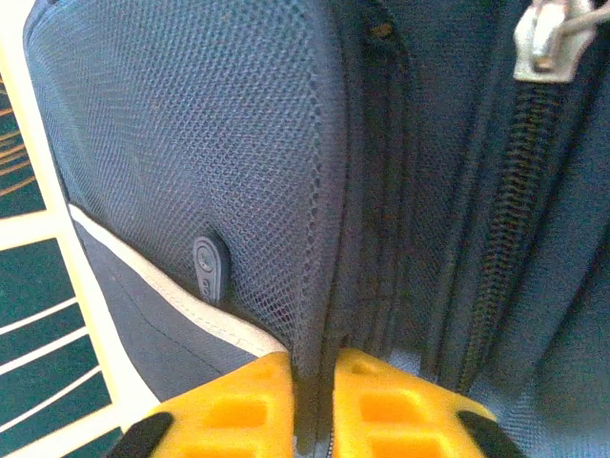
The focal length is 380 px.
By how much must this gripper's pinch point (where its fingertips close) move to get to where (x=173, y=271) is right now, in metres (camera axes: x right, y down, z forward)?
(-0.045, -0.022, 0.031)

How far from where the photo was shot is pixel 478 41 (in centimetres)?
7.2

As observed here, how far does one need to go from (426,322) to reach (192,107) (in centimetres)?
7.6

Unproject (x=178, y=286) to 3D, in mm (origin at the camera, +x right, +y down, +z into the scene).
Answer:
(-41, 17, 122)

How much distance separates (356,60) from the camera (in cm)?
6.2

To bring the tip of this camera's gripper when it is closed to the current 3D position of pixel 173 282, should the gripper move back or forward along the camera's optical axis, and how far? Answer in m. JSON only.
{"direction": "forward", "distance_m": 0.031}

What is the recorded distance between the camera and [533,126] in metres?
0.074

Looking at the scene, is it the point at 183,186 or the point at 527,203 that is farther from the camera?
the point at 183,186

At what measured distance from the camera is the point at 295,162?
0.069m

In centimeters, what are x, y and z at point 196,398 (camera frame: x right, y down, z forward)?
(-2.0, 3.0, 6.8)

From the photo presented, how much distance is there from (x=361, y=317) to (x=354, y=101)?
1.77 inches

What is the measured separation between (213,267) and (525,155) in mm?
76

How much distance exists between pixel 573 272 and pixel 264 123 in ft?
0.231

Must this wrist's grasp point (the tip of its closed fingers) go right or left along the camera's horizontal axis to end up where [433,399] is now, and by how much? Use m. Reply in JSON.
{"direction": "right", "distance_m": 0.021}

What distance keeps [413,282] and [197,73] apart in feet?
0.220

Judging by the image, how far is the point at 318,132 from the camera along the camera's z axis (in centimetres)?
6.4

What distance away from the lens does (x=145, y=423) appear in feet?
0.200

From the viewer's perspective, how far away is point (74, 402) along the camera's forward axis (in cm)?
61.4

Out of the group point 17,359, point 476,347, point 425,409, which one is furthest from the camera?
point 17,359

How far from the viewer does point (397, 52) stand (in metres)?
0.068

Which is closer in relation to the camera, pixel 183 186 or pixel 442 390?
pixel 442 390

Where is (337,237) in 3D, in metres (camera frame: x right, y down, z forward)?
(0.006, 0.001, 0.070)

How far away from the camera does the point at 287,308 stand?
0.082 metres

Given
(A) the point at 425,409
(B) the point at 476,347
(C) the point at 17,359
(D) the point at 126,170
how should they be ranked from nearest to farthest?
(A) the point at 425,409 < (B) the point at 476,347 < (D) the point at 126,170 < (C) the point at 17,359

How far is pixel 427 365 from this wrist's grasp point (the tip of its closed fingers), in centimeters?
2.9

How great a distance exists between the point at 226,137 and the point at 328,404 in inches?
2.41
